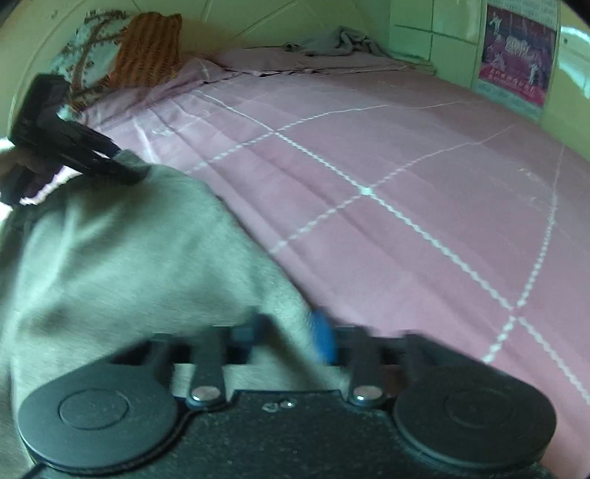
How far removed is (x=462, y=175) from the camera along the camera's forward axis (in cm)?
28.5

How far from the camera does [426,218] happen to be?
0.23 meters

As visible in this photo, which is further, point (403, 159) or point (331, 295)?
point (403, 159)

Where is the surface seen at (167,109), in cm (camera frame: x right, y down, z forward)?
(-27.2, -31.8, 53.6)

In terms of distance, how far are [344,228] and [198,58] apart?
77.9cm

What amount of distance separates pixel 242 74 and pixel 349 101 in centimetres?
38.4

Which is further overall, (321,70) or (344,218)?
(321,70)

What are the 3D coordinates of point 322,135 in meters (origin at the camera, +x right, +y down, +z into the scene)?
(0.051, -0.153, 0.356)

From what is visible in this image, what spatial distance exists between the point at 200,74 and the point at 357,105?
47.4 cm

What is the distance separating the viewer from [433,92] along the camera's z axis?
62.5cm

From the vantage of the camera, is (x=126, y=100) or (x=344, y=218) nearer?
(x=344, y=218)

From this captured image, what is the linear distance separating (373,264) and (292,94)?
18.68 inches

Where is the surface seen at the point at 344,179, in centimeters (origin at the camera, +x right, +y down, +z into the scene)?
(6.1, -6.9, 27.2)

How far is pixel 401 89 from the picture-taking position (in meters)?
0.61

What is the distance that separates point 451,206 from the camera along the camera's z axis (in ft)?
0.78

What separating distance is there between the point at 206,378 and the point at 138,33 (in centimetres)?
90.2

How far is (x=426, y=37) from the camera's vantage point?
3.724 ft

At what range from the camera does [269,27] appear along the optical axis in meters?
0.91

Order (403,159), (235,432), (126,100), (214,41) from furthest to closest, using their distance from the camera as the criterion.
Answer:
1. (214,41)
2. (126,100)
3. (403,159)
4. (235,432)

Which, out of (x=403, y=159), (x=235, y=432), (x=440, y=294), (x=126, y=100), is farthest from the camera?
(x=126, y=100)

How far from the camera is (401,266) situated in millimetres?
189

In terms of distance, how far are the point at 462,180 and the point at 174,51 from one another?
80.5cm

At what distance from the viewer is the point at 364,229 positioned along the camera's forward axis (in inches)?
8.54
